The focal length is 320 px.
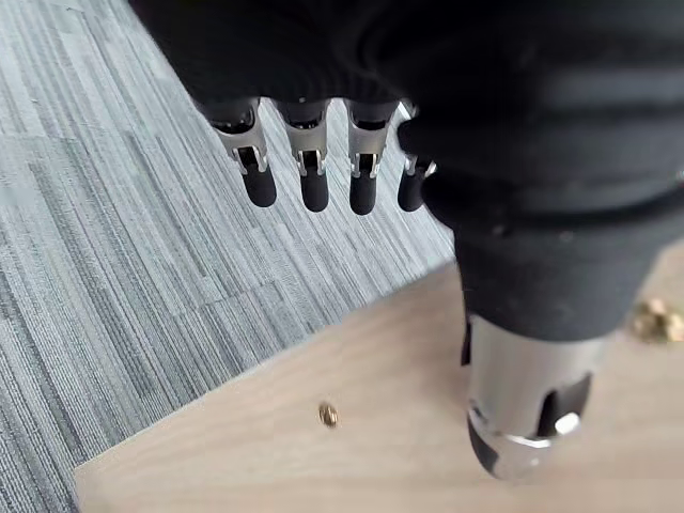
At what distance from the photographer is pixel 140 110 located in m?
0.907

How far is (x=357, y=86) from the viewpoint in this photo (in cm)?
7.6

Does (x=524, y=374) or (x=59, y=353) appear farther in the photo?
(x=59, y=353)

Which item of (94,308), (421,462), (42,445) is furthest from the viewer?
(94,308)

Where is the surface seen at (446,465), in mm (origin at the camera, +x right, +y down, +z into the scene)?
(24, 52, 85)

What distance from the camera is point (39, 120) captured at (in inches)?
28.06

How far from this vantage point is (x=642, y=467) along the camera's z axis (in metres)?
0.062

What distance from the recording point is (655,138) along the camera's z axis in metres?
0.041

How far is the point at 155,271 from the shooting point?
2.406 ft

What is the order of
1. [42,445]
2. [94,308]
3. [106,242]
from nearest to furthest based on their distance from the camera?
[42,445] < [94,308] < [106,242]

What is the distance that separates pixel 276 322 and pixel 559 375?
34.58 inches

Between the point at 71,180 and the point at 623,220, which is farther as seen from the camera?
the point at 71,180

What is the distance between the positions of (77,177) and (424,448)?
919mm

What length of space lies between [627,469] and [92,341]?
756 mm

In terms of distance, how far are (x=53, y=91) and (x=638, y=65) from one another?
3.641 ft

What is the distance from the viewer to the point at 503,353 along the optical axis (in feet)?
0.203

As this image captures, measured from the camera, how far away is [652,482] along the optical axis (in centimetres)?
6.1

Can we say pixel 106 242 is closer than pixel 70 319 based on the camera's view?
No

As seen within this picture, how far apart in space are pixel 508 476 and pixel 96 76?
119.9cm

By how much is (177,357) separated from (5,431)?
0.862 ft

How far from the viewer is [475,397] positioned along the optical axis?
0.067m

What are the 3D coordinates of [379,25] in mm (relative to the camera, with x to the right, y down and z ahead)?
(4, -39, 53)

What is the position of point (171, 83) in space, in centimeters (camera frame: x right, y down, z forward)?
(-57.5, -57.8, 103.5)
